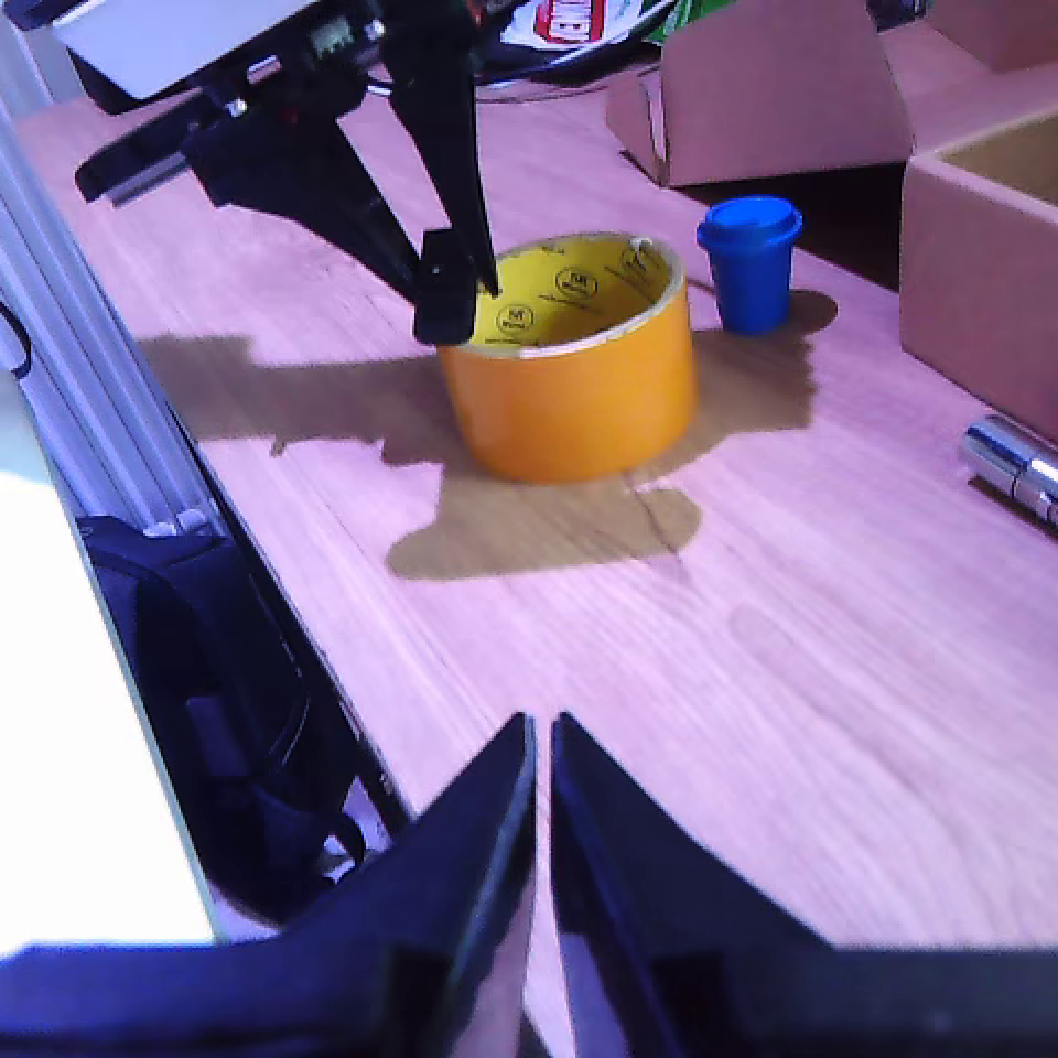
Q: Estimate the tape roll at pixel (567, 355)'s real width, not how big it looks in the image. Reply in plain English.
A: The true width of the tape roll at pixel (567, 355) is 8.0cm.
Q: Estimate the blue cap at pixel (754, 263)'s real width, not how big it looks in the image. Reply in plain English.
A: The true width of the blue cap at pixel (754, 263) is 2.9cm.
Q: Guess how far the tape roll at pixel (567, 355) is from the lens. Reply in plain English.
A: The tape roll at pixel (567, 355) has a depth from the camera of 29.8cm.
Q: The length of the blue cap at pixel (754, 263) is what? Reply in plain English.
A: Taking its longest dimension, the blue cap at pixel (754, 263) measures about 4.9cm.
